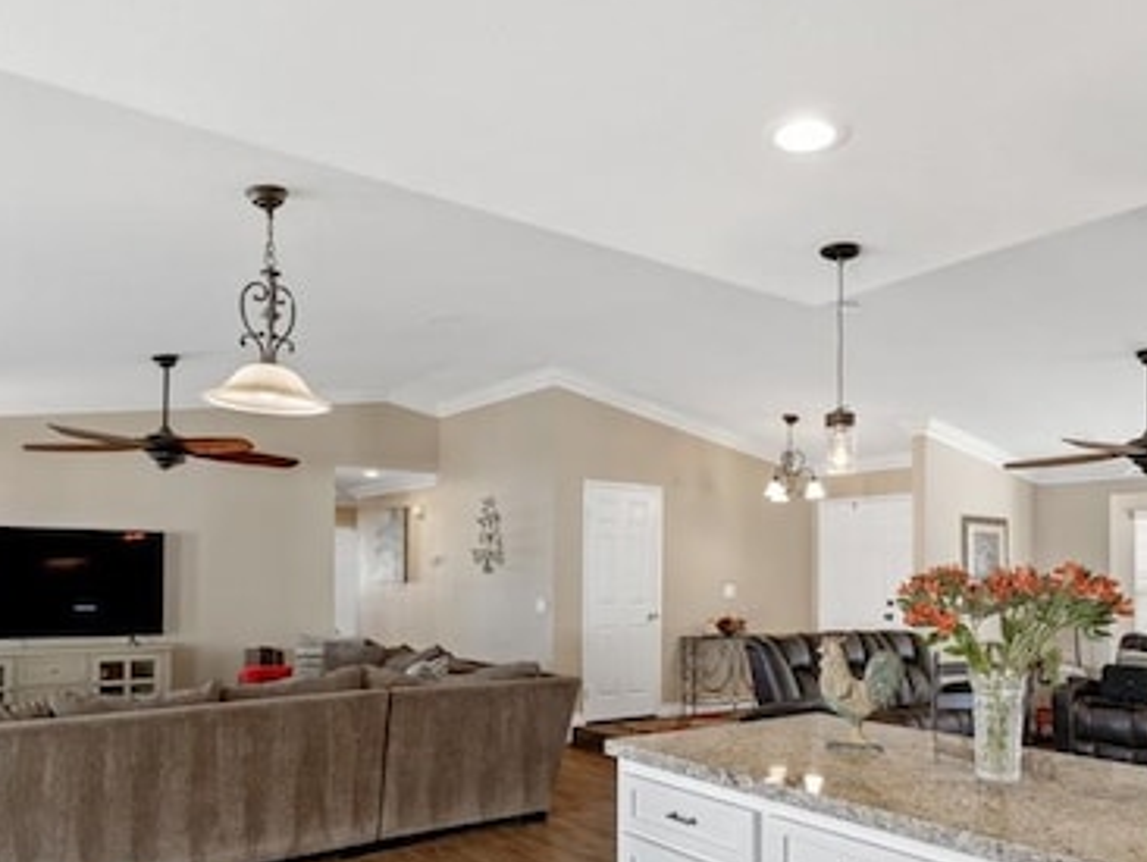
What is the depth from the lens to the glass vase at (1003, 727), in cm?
229.1
